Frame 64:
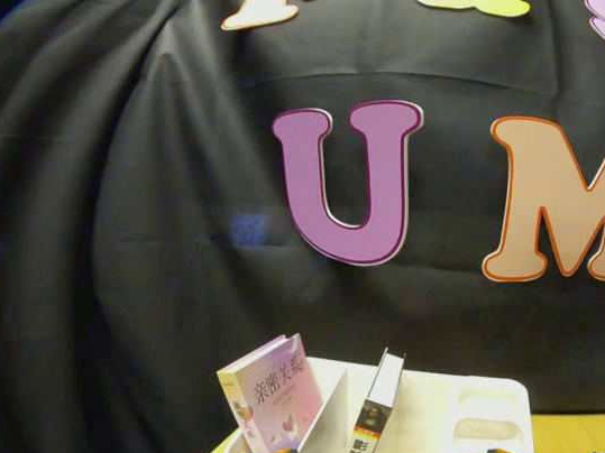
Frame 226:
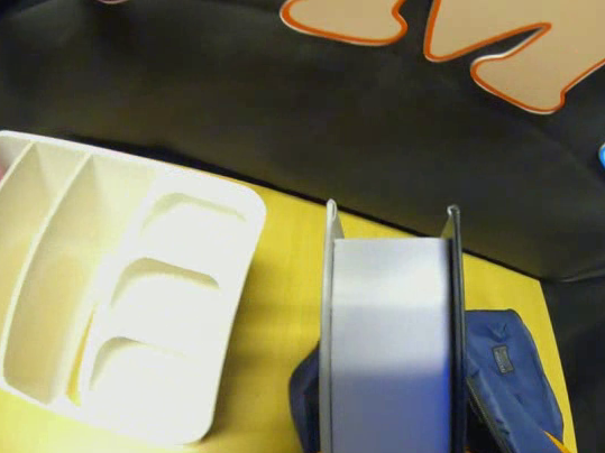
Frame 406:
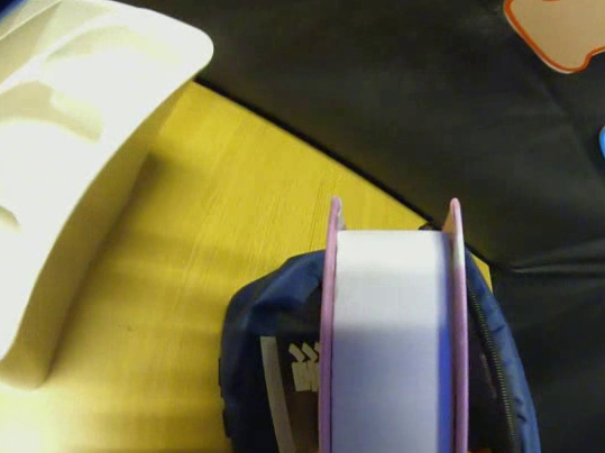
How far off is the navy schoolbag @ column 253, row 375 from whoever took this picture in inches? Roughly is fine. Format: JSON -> {"estimate_in": 11}
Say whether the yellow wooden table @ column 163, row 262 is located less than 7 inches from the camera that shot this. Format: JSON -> {"estimate": false}
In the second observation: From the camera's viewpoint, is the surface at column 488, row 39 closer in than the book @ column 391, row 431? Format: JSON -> {"estimate": false}
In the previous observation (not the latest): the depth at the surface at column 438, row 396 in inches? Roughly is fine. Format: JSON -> {"estimate_in": 3}
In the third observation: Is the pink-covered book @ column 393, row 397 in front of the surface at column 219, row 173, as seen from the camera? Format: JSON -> {"estimate": true}
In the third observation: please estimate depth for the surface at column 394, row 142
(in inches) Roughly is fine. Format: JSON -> {"estimate_in": 18}
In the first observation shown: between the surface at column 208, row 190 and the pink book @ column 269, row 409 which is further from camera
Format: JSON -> {"estimate": "surface at column 208, row 190"}
